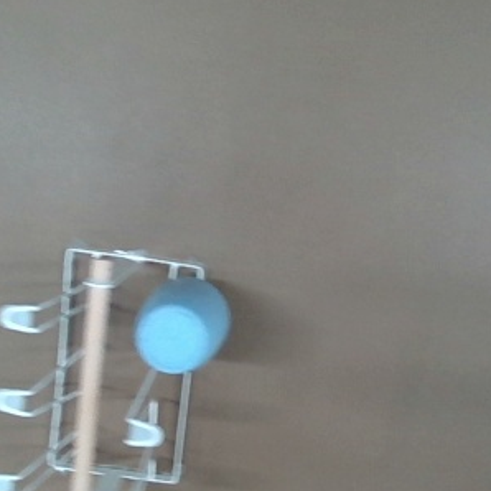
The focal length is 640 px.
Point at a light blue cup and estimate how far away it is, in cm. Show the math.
Position in the image: (185, 320)
Opposite edges: (151, 295), (212, 357)
Span in pixels = sqrt((212 - 151)^2 + (357 - 295)^2) = 87 px
Actual span ≈ 6.8 cm
Distance = focal length * actual span / span in pixels = 640 * 6.8 / 87 = 50.0 cm
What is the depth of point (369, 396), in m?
0.657
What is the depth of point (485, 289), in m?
0.637
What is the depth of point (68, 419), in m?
0.663
